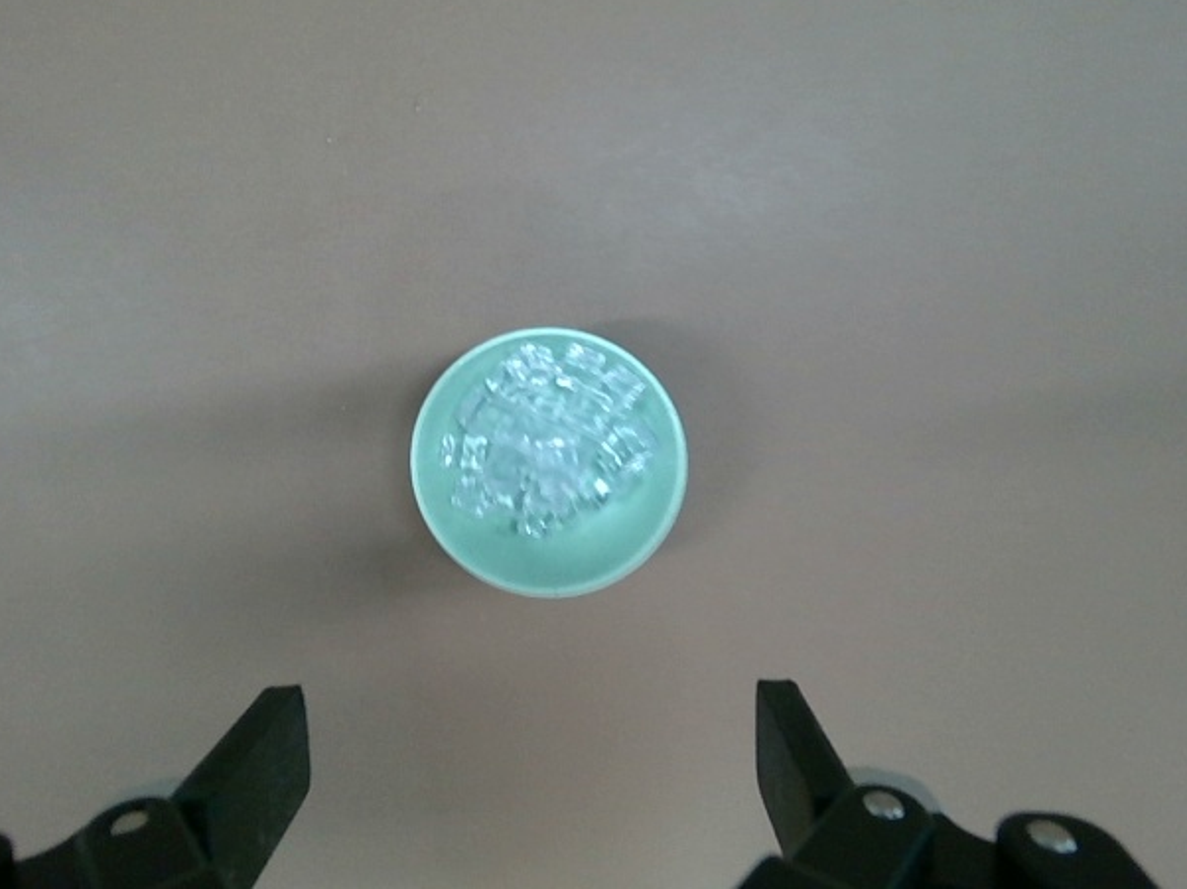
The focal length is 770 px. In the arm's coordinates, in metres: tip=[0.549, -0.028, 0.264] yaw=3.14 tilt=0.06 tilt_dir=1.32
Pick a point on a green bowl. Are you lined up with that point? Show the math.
Green bowl: pixel (588, 554)
Going straight down, the gripper lands at: (563, 455)
Gap right in the image ~ 0.013 m
Gap up in the image ~ -0.053 m
Image right, in the arm's axes = (cos(yaw), sin(yaw)) = (cos(3.14), sin(3.14)) = (-1.000, 0.002)
Image up, in the arm's axes = (-sin(yaw), cos(yaw)) = (-0.002, -1.000)
Move = gap right * image right + gap up * image up = 0.013 * (-1.000, 0.002) + (-0.053) * (-0.002, -1.000) = (-0.013, 0.053) m
Goal = tip + move = (0.549, -0.028) + (-0.013, 0.053) = (0.536, 0.025) m
Distance to move = sqrt((-0.013)**2 + 0.053**2) = 0.055 m
Lined up (within 0.02 m)? 0.055 >= 0.02, so no
